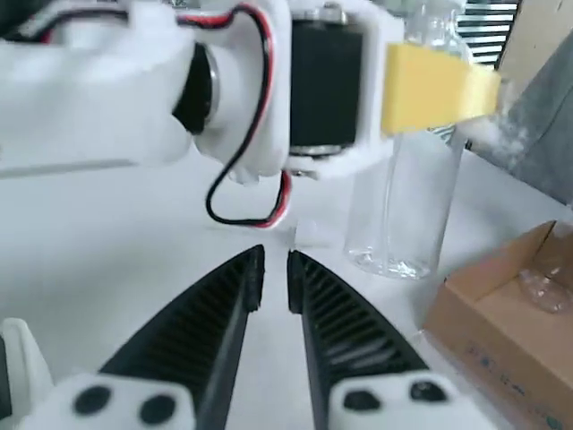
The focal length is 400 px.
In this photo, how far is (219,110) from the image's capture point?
118mm

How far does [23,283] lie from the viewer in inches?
12.44

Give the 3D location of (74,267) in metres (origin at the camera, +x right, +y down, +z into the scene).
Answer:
(-0.182, 0.043, 0.336)

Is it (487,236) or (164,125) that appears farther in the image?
(487,236)

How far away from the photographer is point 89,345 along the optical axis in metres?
0.276

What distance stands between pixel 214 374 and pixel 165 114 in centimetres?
6.9

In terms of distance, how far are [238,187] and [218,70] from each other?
357 millimetres

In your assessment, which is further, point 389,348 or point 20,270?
point 20,270

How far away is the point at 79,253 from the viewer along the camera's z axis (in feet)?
1.152

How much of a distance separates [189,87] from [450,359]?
25.3 centimetres

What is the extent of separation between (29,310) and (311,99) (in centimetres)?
28.5

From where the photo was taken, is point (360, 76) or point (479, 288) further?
point (479, 288)

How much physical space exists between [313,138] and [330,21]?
0.033 m

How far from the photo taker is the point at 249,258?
0.132 metres

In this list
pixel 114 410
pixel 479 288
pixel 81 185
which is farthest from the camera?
pixel 81 185

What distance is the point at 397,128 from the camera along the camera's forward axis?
0.433 ft

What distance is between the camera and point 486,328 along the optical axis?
0.799ft

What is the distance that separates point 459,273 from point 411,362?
201 millimetres

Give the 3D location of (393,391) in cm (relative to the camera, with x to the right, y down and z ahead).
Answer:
(1.9, 3.4, 7.7)

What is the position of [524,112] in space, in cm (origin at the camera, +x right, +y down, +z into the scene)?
(25.9, -11.6, 45.9)

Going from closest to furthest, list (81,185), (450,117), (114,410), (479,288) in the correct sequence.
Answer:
(114,410)
(450,117)
(479,288)
(81,185)

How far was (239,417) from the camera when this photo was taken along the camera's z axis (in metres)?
0.246

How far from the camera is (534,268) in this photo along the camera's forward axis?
0.345m
